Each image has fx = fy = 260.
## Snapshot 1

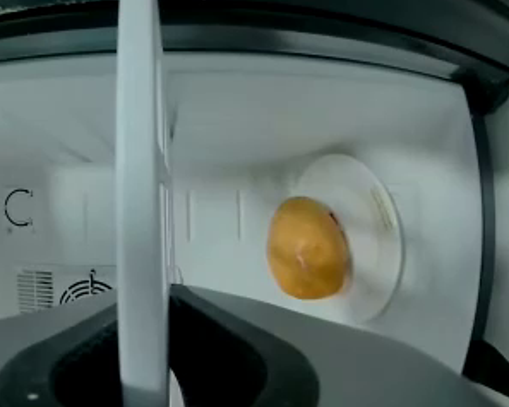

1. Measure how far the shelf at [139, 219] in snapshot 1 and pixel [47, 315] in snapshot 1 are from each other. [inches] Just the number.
1.9
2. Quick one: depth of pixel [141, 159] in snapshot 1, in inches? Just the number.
2.4
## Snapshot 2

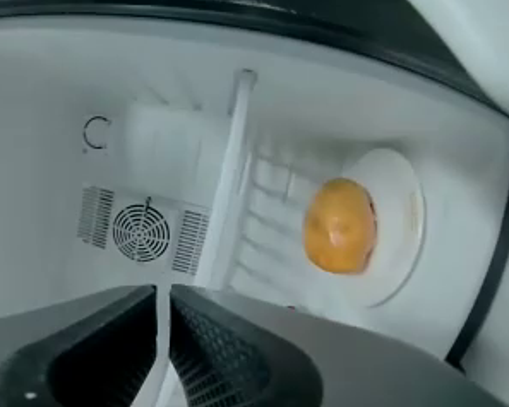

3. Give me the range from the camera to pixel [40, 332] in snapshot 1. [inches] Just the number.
2.2
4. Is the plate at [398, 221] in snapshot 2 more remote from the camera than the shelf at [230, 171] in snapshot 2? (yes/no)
yes
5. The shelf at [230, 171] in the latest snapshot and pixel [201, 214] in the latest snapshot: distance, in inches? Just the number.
7.8
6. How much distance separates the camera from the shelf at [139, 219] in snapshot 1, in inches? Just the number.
2.4
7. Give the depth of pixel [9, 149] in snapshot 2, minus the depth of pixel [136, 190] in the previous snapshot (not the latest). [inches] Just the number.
5.1
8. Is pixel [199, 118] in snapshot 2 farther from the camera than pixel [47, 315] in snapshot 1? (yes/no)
yes
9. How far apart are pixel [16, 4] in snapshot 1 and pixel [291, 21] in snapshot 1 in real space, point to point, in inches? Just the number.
4.8
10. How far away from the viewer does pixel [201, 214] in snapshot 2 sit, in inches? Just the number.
14.0
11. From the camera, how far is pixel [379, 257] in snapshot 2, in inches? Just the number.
12.9
